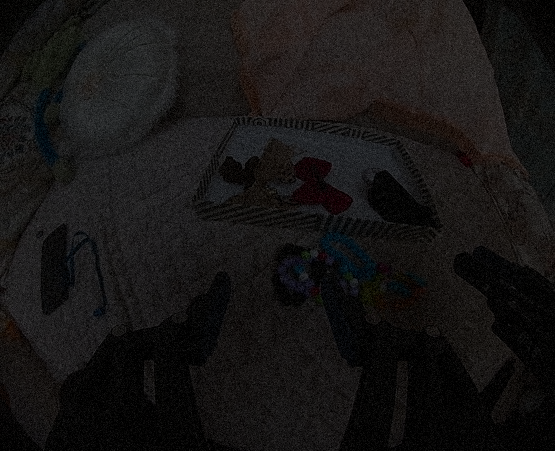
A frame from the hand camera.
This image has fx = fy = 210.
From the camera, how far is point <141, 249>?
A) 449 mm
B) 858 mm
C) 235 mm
C) 235 mm
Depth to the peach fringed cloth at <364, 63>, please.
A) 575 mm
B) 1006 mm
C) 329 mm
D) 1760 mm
C) 329 mm
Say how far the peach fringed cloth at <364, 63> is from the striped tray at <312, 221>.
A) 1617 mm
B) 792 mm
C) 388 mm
C) 388 mm
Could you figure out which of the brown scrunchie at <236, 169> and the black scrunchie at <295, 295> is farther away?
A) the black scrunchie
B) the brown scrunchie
B) the brown scrunchie
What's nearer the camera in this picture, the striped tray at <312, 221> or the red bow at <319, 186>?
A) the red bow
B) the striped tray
B) the striped tray
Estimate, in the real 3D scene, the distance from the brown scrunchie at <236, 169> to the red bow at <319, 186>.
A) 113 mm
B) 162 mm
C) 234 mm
A) 113 mm
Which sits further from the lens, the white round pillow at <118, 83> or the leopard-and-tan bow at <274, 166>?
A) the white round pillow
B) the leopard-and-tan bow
A) the white round pillow
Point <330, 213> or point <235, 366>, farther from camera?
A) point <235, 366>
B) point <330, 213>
B) point <330, 213>
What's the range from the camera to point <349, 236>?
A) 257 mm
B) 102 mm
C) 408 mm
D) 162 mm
A) 257 mm
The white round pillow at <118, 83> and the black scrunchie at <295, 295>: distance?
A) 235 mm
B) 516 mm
B) 516 mm
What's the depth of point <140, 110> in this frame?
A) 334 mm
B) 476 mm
A) 334 mm
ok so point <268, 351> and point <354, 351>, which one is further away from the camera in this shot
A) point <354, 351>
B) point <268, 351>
B) point <268, 351>
